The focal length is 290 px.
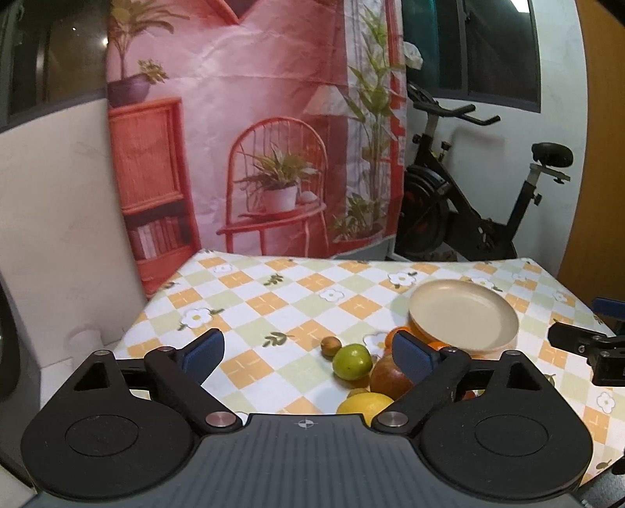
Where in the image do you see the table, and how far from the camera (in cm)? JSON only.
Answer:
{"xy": [274, 305], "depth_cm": 50.0}

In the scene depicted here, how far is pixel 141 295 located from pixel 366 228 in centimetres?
105.6

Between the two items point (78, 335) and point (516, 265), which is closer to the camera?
point (516, 265)

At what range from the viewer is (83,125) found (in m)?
0.718

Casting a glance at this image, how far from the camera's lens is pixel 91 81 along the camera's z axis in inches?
26.93

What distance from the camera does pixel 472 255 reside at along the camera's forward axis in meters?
1.313

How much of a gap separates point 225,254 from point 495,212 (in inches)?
56.52

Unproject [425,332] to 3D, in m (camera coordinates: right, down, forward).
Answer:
(0.172, 0.098, 0.390)

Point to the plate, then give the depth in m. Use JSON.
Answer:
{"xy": [465, 315], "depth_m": 0.444}

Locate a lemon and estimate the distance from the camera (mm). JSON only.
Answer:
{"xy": [365, 405], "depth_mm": 259}

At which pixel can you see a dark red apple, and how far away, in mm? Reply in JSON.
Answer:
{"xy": [389, 378], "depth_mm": 287}

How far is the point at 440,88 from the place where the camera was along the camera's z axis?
4.888ft

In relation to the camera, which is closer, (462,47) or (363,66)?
(363,66)

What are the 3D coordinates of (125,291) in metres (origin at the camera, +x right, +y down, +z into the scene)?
(-0.740, 0.112, 1.034)

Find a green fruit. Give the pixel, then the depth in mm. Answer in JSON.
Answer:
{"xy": [352, 362], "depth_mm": 331}

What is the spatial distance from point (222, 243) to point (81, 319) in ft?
2.372

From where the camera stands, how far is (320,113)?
3.212 ft

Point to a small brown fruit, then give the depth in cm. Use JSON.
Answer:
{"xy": [331, 346], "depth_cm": 38.0}

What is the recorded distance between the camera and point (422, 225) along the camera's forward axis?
1482 millimetres

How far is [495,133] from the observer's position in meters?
1.213

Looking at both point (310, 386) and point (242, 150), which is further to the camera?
point (242, 150)

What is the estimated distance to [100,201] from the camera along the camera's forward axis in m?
0.866

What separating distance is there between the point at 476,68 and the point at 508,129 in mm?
459
